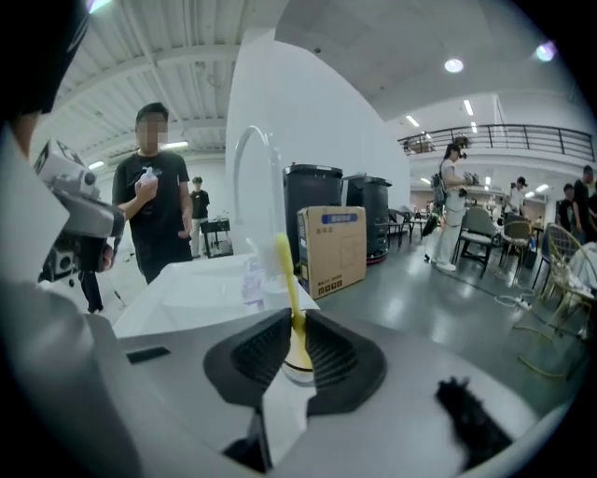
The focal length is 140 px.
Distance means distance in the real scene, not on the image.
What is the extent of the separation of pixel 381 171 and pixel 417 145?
14.867 ft

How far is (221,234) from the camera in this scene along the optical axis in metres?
2.884

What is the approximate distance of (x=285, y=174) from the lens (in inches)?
42.54

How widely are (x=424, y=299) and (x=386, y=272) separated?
21.07 inches

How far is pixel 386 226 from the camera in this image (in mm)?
1678

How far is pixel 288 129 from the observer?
1.143 meters

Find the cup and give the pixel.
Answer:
[301, 369]

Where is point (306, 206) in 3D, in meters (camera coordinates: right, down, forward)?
(0.049, -0.259, 1.118)

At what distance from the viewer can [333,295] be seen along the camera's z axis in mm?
1090

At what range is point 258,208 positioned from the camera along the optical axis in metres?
0.808

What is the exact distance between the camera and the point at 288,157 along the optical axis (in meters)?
1.195

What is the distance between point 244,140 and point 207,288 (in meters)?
0.397

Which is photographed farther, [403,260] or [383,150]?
[383,150]

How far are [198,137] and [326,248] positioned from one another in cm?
383.2

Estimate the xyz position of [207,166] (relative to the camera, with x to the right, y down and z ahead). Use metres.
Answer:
(-2.597, -2.019, 3.262)

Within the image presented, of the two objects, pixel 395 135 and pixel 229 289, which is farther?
pixel 395 135

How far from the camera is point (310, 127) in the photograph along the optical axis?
1276 millimetres

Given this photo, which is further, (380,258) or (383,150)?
(383,150)

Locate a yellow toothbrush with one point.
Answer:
(287, 272)
